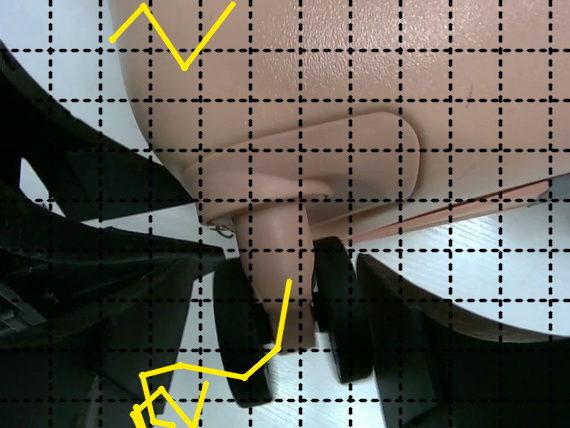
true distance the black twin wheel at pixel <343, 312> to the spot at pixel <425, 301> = 2.7 cm
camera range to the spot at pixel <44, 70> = 33.1 cm
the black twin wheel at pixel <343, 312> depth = 11.0 cm
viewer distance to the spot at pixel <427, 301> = 9.2 cm
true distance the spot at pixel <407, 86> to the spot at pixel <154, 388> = 11.1 cm
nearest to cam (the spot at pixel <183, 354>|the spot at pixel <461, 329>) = the spot at pixel <461, 329>
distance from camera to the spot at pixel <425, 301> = 9.2 cm
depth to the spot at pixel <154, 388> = 10.6 cm
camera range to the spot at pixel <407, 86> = 8.7 cm
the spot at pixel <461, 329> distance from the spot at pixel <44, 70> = 40.5 cm
